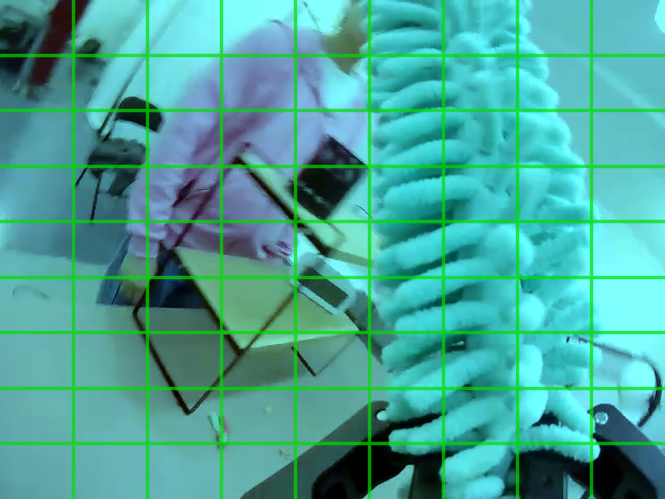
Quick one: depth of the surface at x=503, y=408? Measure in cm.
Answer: Roughly 8.2 centimetres from the viewpoint.
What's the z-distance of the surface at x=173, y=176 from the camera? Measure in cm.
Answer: Roughly 63.4 centimetres.
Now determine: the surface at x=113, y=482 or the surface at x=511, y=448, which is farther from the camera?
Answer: My answer is the surface at x=113, y=482.
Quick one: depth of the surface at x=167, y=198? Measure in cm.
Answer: I'd estimate 64.5 centimetres.
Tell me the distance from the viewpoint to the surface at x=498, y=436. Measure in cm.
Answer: Depth: 8.2 centimetres.
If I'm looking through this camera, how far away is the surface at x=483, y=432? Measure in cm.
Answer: I'd estimate 8.4 centimetres.
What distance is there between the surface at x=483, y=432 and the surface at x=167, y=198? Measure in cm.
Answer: Roughly 68.9 centimetres.
